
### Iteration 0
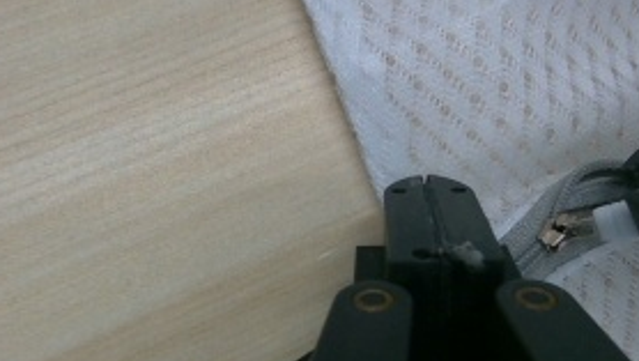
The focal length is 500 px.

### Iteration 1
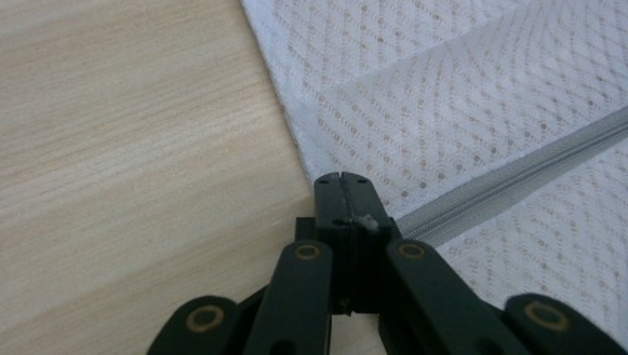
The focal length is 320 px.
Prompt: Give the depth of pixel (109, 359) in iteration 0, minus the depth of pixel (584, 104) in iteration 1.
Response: -4.0cm

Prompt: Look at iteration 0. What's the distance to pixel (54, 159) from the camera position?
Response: 11.0cm

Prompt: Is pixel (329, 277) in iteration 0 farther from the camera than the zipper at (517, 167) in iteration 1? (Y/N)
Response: N

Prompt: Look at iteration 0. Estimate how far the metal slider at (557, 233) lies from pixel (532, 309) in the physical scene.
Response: 3.6cm

